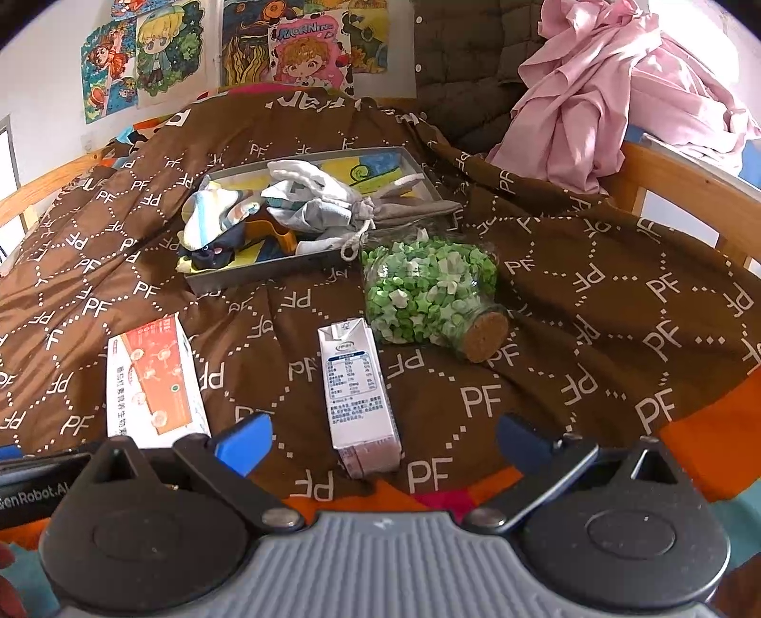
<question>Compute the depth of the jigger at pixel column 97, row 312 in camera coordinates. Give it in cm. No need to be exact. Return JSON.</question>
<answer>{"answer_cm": null}</answer>
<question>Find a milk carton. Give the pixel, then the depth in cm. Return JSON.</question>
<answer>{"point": [356, 385], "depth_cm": 24}</answer>
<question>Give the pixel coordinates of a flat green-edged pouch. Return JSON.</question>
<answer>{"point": null}</answer>
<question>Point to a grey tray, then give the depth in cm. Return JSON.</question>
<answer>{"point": [247, 278], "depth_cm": 41}</answer>
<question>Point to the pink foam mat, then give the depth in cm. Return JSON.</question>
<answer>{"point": null, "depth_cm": null}</answer>
